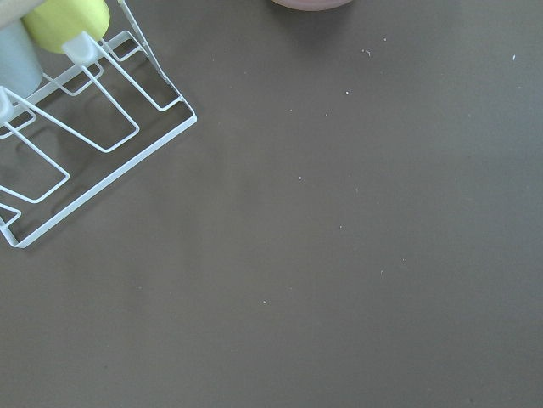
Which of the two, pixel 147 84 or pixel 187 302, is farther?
pixel 147 84

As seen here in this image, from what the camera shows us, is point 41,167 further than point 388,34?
No

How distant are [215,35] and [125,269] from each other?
27.7 centimetres

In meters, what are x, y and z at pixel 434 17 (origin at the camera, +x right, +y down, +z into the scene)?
(0.188, -0.217, 0.454)

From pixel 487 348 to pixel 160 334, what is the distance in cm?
31.9

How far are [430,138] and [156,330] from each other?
0.346 m

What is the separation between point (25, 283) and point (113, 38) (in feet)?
0.908

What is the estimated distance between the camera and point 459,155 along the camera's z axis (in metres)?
0.421

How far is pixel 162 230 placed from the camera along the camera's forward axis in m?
0.406

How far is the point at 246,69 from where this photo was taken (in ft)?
1.448

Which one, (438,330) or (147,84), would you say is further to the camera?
(147,84)

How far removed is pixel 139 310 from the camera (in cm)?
39.1

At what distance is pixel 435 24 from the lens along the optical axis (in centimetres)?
45.2

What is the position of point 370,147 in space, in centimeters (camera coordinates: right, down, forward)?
(10.5, -6.3, 42.3)

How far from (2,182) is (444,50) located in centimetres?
50.3

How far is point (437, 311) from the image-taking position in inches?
15.35

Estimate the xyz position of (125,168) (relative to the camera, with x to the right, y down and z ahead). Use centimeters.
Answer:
(-15.5, -4.0, 41.9)

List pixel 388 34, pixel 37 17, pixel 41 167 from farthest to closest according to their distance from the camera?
pixel 388 34 → pixel 41 167 → pixel 37 17

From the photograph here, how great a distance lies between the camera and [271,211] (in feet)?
1.345

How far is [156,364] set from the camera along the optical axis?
38.1 centimetres

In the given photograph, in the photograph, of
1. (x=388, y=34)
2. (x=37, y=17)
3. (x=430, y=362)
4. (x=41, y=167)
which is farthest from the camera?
(x=388, y=34)

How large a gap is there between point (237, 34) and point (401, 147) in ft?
0.736

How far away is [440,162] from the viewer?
1.376ft
